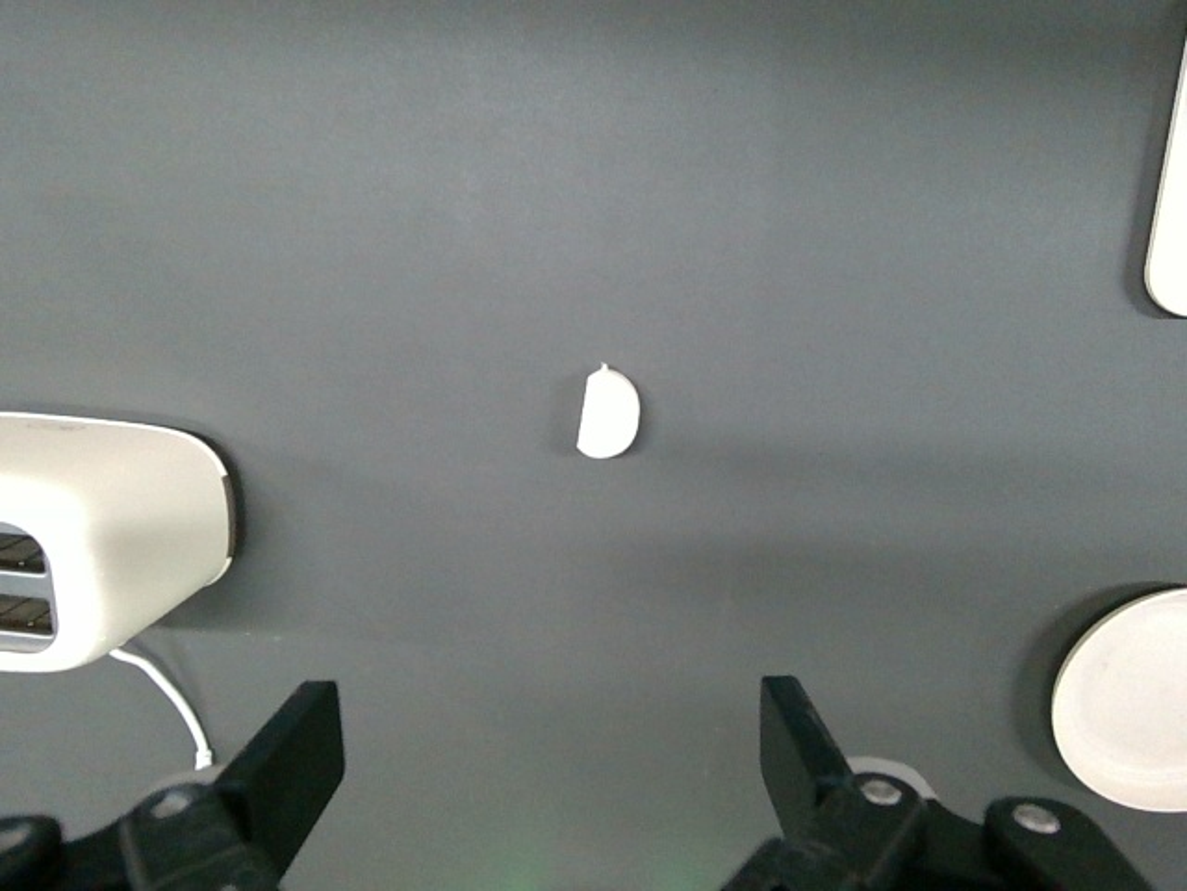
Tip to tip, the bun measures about 66 mm.
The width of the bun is 45 mm.
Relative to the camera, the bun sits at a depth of 522 mm.
